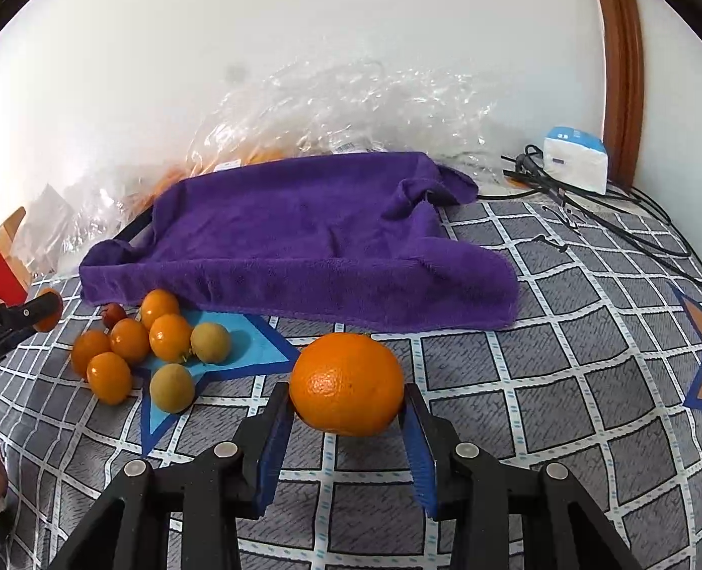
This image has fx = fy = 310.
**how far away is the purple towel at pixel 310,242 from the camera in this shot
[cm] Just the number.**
24.4

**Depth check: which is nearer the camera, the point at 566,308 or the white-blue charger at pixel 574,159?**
point at 566,308

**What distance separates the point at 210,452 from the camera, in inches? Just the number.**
2.7

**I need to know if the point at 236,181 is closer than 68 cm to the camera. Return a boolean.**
True

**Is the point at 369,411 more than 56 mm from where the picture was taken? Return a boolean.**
True

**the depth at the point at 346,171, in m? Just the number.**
0.322

